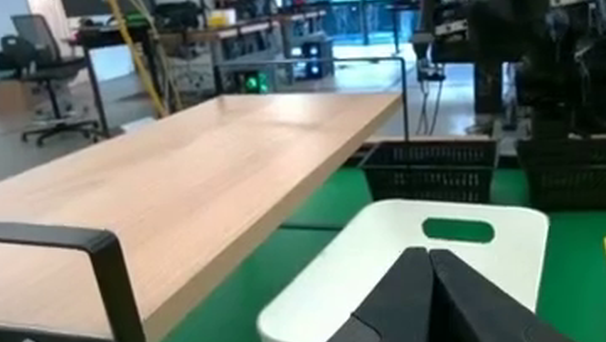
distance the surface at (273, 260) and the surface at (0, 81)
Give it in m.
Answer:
approximately 5.403 meters
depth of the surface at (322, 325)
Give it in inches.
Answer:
approximately 12.1 inches
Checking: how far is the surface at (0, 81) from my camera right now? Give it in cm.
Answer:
approximately 522.3 centimeters
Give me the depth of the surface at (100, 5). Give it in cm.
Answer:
approximately 425.3 centimeters
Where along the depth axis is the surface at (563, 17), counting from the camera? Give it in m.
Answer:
approximately 0.541 meters
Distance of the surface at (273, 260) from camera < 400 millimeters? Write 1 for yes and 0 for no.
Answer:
0
